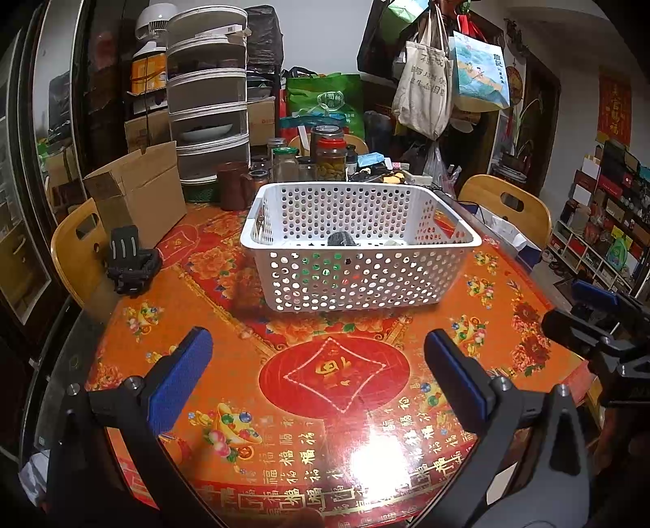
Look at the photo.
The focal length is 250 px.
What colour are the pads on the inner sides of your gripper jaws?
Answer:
Blue
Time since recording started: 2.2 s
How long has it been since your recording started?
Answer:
2.2 seconds
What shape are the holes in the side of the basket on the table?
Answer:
The holes are small and round.
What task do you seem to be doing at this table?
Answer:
Possibly handling the basket or its contents
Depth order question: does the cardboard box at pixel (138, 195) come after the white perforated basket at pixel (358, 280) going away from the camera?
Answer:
yes
